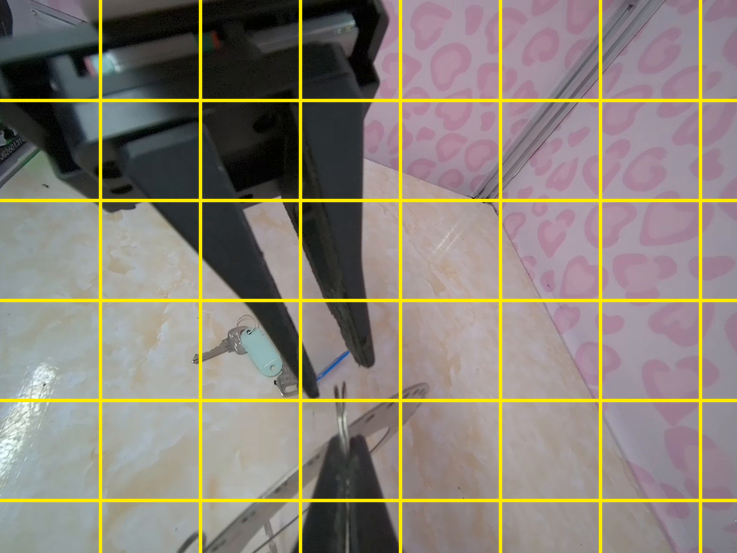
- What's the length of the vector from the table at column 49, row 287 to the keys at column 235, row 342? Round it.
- 15 centimetres
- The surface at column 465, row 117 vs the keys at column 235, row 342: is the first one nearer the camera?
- no
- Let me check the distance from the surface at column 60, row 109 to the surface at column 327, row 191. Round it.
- 6 centimetres
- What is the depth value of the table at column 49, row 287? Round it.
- 23 centimetres
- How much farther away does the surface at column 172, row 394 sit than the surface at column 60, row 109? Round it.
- 16 centimetres
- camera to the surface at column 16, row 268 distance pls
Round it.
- 23 centimetres
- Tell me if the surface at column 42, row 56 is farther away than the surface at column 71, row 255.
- no
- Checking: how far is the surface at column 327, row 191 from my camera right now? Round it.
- 8 centimetres
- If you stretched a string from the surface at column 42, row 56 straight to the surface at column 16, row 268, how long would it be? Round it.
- 27 centimetres
